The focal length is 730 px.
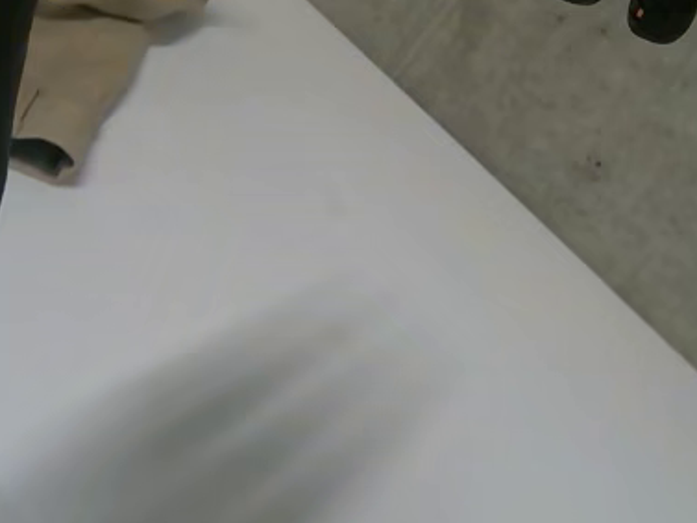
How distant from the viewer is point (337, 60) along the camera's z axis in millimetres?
685

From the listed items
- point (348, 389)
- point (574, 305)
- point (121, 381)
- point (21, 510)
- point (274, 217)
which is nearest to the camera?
point (21, 510)

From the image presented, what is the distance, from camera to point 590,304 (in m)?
0.632

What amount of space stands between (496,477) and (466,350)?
91mm

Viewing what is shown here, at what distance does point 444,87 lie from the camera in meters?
0.714

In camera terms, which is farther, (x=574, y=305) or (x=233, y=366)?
(x=574, y=305)

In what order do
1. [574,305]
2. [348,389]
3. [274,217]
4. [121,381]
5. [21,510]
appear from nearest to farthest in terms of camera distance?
[21,510]
[121,381]
[348,389]
[274,217]
[574,305]

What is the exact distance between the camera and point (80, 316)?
0.298 meters

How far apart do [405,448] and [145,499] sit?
5.40 inches

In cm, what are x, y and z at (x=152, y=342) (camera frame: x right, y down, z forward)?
(-8.2, 3.4, 30.9)

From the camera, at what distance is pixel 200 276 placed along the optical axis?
348mm

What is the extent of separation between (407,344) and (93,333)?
0.184 metres

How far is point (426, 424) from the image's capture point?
0.381 meters

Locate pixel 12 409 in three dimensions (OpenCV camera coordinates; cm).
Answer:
(-11.7, 5.1, 25.9)

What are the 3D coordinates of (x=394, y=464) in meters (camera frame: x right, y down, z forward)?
(0.022, 0.094, 0.346)

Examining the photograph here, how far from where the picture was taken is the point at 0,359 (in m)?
0.269

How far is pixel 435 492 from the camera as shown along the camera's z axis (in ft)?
1.163

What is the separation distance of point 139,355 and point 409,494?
138 millimetres

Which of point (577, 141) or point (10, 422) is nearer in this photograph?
point (10, 422)

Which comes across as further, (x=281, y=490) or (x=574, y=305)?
(x=574, y=305)

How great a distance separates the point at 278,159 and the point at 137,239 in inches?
6.76

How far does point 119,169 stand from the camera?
375mm

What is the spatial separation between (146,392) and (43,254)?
2.92 inches
